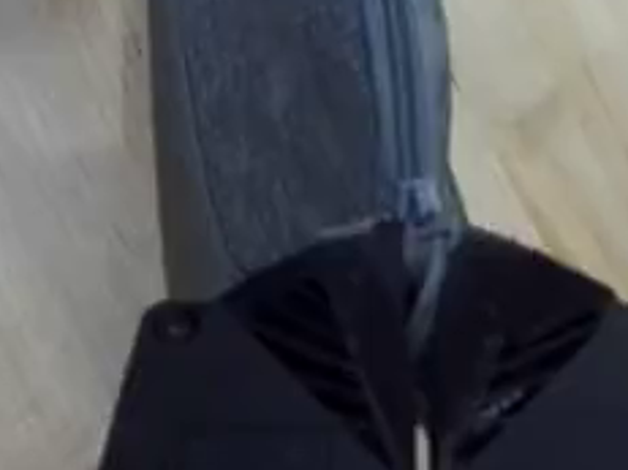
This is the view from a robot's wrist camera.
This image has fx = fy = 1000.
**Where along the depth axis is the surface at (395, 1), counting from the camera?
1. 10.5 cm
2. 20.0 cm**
2

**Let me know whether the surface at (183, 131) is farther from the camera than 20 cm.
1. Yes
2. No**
1

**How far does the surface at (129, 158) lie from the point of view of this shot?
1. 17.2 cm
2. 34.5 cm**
2

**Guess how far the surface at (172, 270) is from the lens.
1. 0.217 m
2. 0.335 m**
2

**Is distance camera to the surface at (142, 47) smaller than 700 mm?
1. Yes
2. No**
1

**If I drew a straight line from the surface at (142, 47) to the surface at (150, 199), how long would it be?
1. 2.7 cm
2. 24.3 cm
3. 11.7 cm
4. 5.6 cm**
4

